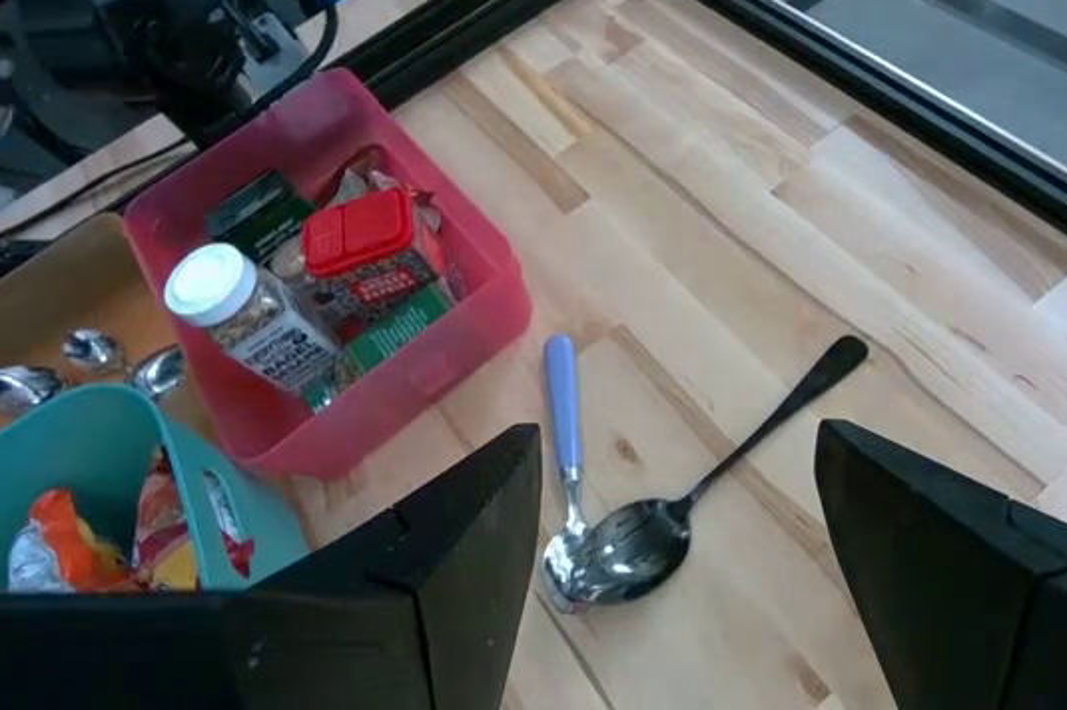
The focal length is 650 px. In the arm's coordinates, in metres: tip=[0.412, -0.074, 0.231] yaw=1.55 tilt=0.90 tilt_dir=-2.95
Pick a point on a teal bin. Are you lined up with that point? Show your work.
Teal bin: pixel (78, 447)
Spot straight below the gripper: (776, 626)
Offset right in the image: about -0.331 m
Offset up in the image: about 0.076 m
Image right, in the arm's axes = (cos(yaw), sin(yaw)) = (cos(1.55), sin(1.55)) = (0.021, 1.000)
Image up, in the arm's axes = (-sin(yaw), cos(yaw)) = (-1.000, 0.021)
Move = offset right * image right + offset up * image up = -0.331 * (0.021, 1.000) + 0.076 * (-1.000, 0.021) = (-0.083, -0.329) m
New position = tip + move = (0.412, -0.074) + (-0.083, -0.329) = (0.329, -0.403) m
Length of the move = sqrt((-0.083)^2 + (-0.329)^2) = 0.339 m
Lined up (within 0.02 m)? 0.339 >= 0.02, so no
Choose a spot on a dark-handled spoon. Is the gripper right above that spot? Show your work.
Dark-handled spoon: pixel (627, 553)
Spot straight below the gripper: (776, 626)
Offset right in the image: about -0.068 m
Offset up in the image: about 0.033 m
Image right, in the arm's axes = (cos(yaw), sin(yaw)) = (cos(1.55), sin(1.55)) = (0.021, 1.000)
Image up, in the arm's axes = (-sin(yaw), cos(yaw)) = (-1.000, 0.021)
Move = offset right * image right + offset up * image up = -0.068 * (0.021, 1.000) + 0.033 * (-1.000, 0.021) = (-0.034, -0.067) m
New position = tip + move = (0.412, -0.074) + (-0.034, -0.067) = (0.378, -0.141) m
Length of the move = sqrt((-0.034)^2 + (-0.067)^2) = 0.075 m
Lined up (within 0.02 m)? 0.075 >= 0.02, so no
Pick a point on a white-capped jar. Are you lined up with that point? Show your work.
White-capped jar: pixel (224, 294)
Spot straight below the gripper: (776, 626)
Offset right in the image: about -0.259 m
Offset up in the image: about 0.150 m
Image right, in the arm's axes = (cos(yaw), sin(yaw)) = (cos(1.55), sin(1.55)) = (0.021, 1.000)
Image up, in the arm's axes = (-sin(yaw), cos(yaw)) = (-1.000, 0.021)
Move = offset right * image right + offset up * image up = -0.259 * (0.021, 1.000) + 0.150 * (-1.000, 0.021) = (-0.155, -0.256) m
New position = tip + move = (0.412, -0.074) + (-0.155, -0.256) = (0.257, -0.330) m
Length of the move = sqrt((-0.155)^2 + (-0.256)^2) = 0.299 m
Lined up (within 0.02 m)? 0.299 >= 0.02, so no
